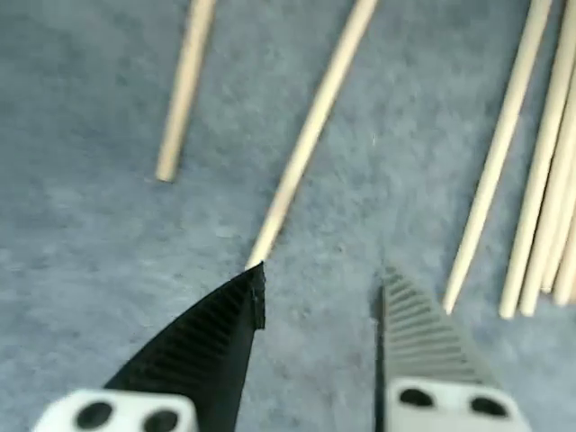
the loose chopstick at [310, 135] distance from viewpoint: 14.8 cm
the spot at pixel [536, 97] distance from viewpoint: 14.1 cm
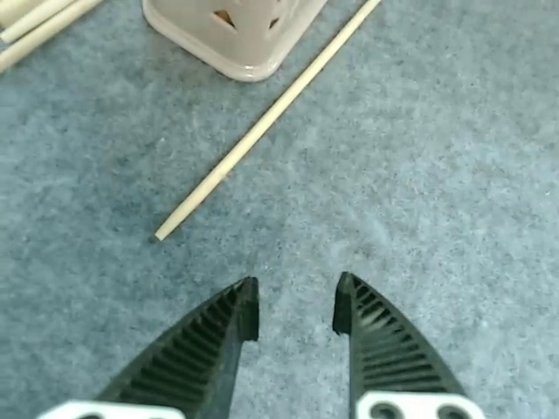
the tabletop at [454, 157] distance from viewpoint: 20.8 cm
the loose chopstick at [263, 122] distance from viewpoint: 18.5 cm
